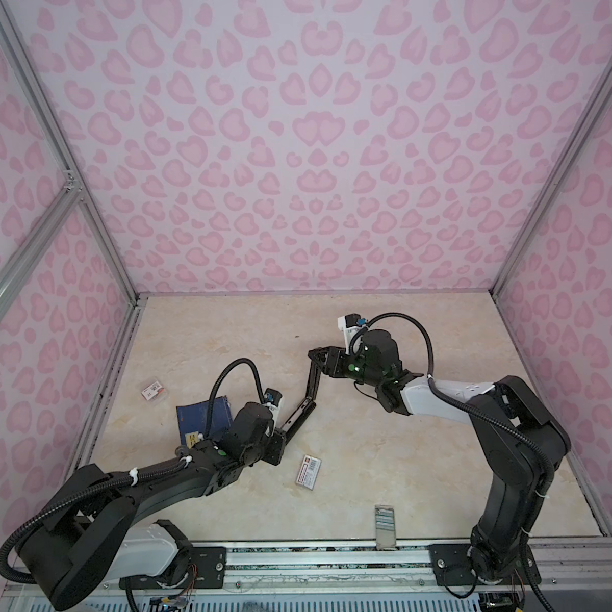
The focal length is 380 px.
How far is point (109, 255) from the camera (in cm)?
110.5
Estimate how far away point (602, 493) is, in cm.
88.2
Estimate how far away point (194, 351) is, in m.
1.09
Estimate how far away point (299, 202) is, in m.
1.03
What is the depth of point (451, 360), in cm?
106.7
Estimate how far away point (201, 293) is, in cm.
125.5
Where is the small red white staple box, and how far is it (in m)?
(154, 389), 0.972 m
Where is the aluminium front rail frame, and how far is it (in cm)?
(279, 578), 73.8 cm
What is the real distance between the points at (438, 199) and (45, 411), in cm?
109.5
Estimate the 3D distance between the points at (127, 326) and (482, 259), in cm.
112.1
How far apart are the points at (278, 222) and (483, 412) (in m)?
0.75
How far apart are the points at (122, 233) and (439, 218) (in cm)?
89.5
